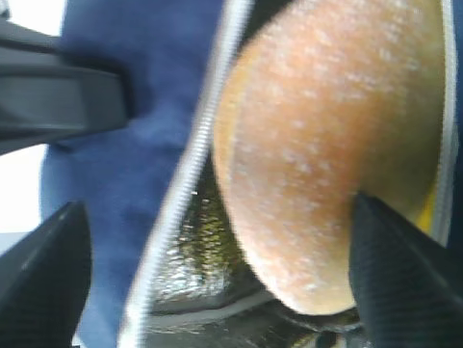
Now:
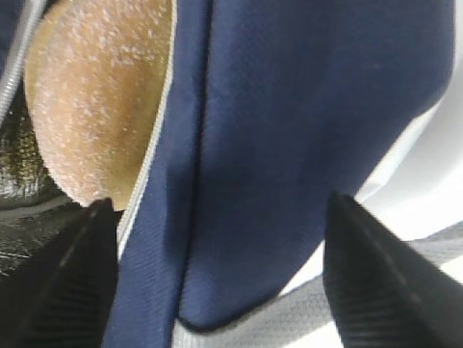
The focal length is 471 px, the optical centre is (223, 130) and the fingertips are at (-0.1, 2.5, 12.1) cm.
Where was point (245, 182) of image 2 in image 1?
out of view
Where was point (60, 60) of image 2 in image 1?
[264, 103]
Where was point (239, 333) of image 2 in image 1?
out of view
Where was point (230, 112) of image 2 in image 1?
out of view
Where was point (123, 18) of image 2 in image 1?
[347, 37]
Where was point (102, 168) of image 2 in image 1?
[321, 250]
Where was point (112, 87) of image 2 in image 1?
[337, 131]
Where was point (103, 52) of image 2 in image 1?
[323, 85]
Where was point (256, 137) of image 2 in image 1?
out of view
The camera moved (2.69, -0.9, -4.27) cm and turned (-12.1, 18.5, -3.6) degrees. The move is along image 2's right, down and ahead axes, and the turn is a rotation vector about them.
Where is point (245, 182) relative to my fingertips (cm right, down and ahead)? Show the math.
In image 1: out of view, so can't triangulate
Estimated depth ~ 11.8 cm
Right of the camera = (x - centre x) * depth / focal length = (245 - 223) * 11.8 / 471 = 0.6 cm
Down from the camera = (y - centre y) * depth / focal length = (182 - 130) * 11.8 / 471 = 1.3 cm
From the fingertips = (right, down, depth) - fingertips = (0.6, 1.3, 11.8) - (-0.1, 2.5, 12.1) = (0.7, -1.2, -0.3) cm
Would closing now pinch that exact spot? maybe
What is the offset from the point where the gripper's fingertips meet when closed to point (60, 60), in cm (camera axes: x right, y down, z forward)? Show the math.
In image 1: (264, 103)
Lens distortion: small
With the camera's turn undone = (264, 103) rotated by (12.1, -18.5, 3.6) degrees = (113, -5)
Parallax in y = -5 - 60 = -65 px
Pixels from centre = -5 - 130 = -135 px
Depth = (focal length * move down - pixels from centre * move ahead) / parallax = (471 * (-0.9) - (-135) * (-4.27)) / (-65) = (-423.9 - 576.45) / (-65) = -1000.35 / (-65) = 15.4 cm
Right of the camera = (x - centre x) * depth / focal length = (60 - 223) * 15.4 / 471 = -5.3 cm
Down from the camera = (y - centre y) * depth / focal length = (60 - 130) * 15.4 / 471 = -2.3 cm
From the fingertips = (right, down, depth) - fingertips = (-5.3, -2.3, 15.4) - (-0.1, 2.5, 12.1) = (-5.2, -4.8, 3.3) cm
Would closing now pinch that exact spot? no
